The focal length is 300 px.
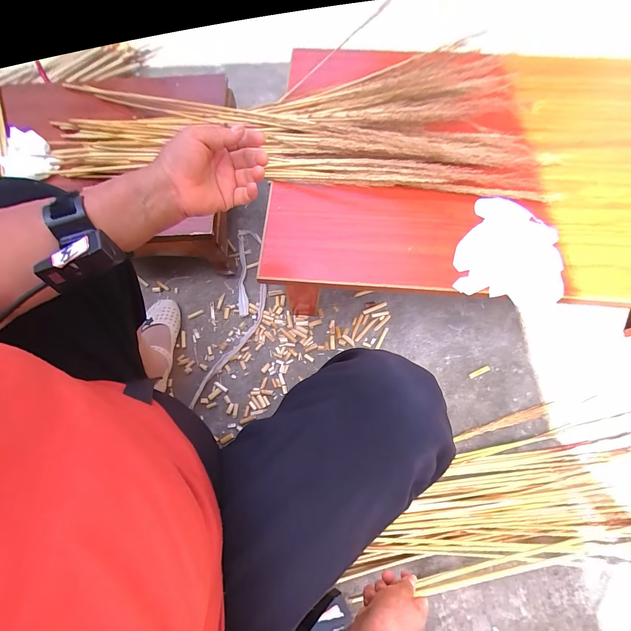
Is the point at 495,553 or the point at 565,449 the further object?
the point at 565,449

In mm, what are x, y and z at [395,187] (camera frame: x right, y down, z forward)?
(135, -214, 511)

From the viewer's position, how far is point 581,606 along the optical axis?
21.20 inches

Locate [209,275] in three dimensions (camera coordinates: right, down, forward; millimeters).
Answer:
(-264, -100, 766)

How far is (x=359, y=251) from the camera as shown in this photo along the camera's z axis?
51.0cm

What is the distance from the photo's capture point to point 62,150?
0.651 meters

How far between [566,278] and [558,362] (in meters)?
0.310

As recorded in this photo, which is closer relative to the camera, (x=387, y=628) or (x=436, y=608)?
(x=387, y=628)

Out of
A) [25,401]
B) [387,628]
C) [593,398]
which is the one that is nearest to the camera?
[25,401]

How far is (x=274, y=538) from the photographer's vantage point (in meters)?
0.271

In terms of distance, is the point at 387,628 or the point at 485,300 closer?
the point at 387,628

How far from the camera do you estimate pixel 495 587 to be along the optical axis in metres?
0.554

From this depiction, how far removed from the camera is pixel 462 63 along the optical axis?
1.744ft

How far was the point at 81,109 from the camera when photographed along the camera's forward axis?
76.9cm

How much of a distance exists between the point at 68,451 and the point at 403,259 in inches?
18.13

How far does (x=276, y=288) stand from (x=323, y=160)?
0.313 meters

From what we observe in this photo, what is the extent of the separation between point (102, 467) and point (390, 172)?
0.532m

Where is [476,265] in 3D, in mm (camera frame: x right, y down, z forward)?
(254, -80, 482)

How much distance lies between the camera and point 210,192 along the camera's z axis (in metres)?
0.344

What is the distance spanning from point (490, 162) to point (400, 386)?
447 millimetres

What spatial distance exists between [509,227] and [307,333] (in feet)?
1.441

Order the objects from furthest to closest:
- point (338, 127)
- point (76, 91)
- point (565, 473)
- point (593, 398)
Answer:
point (76, 91)
point (593, 398)
point (565, 473)
point (338, 127)

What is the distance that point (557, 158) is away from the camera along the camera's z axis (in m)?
0.532
